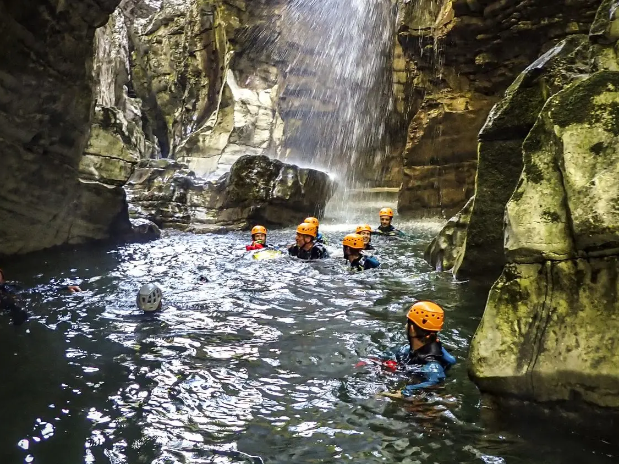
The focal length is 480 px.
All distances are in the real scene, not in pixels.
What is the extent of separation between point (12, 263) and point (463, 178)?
44.5 feet

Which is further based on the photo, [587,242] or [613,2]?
[613,2]

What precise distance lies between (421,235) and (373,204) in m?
7.94

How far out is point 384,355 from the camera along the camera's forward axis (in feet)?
15.7

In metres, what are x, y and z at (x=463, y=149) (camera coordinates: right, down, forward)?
(5.19, -2.81, 16.51)

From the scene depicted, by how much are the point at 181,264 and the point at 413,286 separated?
16.8 feet

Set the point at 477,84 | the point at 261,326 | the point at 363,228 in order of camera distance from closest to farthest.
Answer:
the point at 261,326
the point at 363,228
the point at 477,84

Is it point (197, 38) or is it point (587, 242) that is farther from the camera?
point (197, 38)

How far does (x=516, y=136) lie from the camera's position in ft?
19.4

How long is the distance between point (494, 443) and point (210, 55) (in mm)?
27485

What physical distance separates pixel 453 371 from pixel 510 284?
1520 millimetres

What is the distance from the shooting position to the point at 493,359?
316cm

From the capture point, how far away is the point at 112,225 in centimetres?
1314

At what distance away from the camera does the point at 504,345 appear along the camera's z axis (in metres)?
3.15

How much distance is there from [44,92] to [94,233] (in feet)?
15.4

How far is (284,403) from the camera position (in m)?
3.84

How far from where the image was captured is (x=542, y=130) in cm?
338

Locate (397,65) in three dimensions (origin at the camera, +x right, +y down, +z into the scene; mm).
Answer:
(3988, -7619, 22061)

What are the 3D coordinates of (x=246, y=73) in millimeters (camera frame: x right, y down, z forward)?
(-3420, -8536, 25512)

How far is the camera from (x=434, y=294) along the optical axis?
7.15m

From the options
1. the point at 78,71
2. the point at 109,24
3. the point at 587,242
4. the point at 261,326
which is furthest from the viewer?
the point at 109,24

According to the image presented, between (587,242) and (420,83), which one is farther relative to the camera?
(420,83)

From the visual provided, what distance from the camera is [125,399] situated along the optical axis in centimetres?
377
